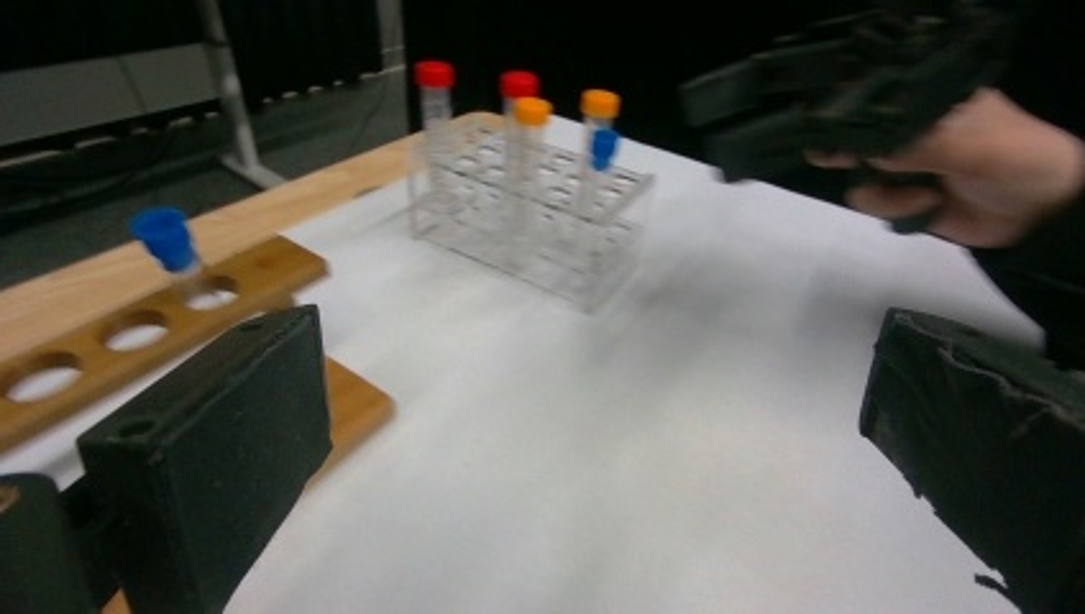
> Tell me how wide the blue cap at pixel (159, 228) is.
I'd say 1.6 cm.
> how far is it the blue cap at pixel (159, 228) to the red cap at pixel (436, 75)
20.4 cm
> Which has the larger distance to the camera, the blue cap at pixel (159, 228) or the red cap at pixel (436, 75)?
My answer is the red cap.
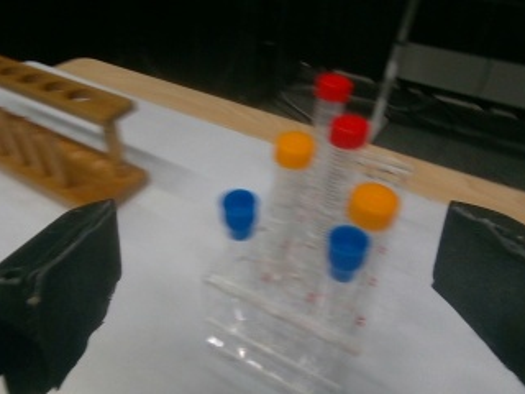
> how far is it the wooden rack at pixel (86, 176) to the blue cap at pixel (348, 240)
26.1 cm
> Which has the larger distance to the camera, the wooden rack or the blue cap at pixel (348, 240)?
My answer is the wooden rack.
